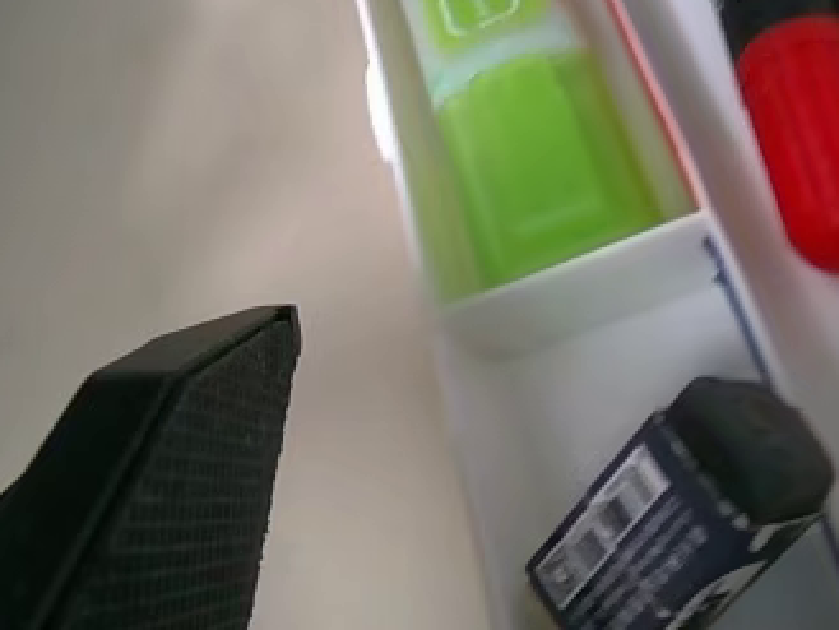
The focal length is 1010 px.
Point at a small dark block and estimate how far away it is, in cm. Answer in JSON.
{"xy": [679, 529], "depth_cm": 9.4}
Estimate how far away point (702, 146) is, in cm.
14.0
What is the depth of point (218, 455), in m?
0.079
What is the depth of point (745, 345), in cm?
12.3
